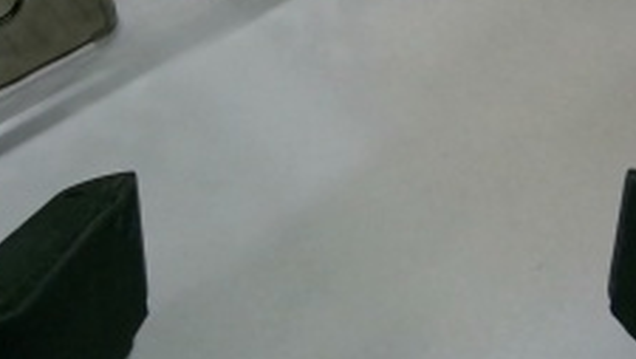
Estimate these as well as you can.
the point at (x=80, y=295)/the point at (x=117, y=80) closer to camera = The point at (x=80, y=295)
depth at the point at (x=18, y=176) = 21.0cm
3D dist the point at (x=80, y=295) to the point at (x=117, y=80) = 17.0cm
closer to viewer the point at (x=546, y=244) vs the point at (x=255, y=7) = The point at (x=546, y=244)
